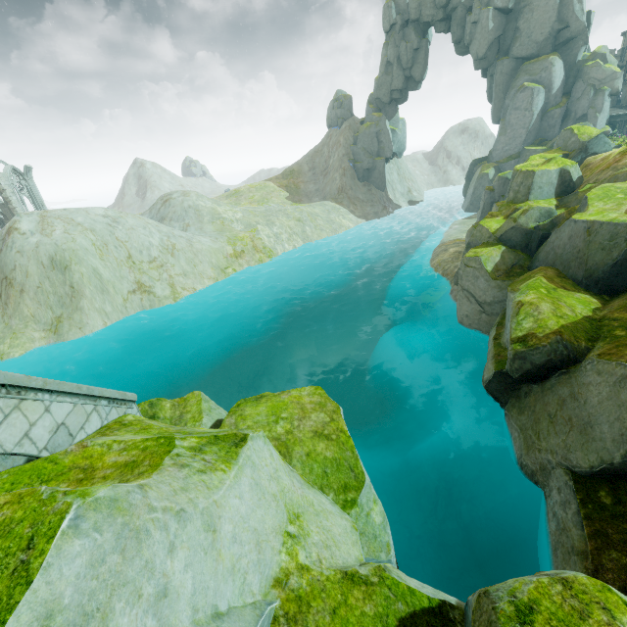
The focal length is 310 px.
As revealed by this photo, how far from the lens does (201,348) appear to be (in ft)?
83.7

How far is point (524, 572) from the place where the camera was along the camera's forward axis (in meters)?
9.98

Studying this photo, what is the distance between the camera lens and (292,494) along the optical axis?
530 cm

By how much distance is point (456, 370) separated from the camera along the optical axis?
1666cm

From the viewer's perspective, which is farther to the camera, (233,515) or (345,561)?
(345,561)

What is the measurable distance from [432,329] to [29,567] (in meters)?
20.8

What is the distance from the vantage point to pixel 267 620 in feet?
11.9

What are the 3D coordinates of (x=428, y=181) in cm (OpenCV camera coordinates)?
(2628, -3008, 7156)

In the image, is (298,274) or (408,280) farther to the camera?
(298,274)

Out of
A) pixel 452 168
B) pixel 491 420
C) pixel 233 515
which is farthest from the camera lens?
pixel 452 168

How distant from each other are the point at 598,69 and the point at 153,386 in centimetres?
5767

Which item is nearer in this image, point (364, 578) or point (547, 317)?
point (364, 578)

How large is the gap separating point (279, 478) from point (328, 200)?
49275 mm

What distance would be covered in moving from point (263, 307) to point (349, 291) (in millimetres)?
11377

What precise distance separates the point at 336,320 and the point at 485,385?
77.6ft

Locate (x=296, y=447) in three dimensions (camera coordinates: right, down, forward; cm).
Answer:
(-37, 286, 671)

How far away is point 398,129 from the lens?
172 feet

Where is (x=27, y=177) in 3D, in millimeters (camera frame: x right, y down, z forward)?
(-40878, -19422, 44875)

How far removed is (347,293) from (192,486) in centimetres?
3428

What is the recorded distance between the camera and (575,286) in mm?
12562

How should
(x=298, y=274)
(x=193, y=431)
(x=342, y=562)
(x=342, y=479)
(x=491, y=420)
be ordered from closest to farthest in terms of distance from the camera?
1. (x=342, y=562)
2. (x=193, y=431)
3. (x=342, y=479)
4. (x=491, y=420)
5. (x=298, y=274)

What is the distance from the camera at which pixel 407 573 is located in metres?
10.1

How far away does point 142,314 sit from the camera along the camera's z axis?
2706cm
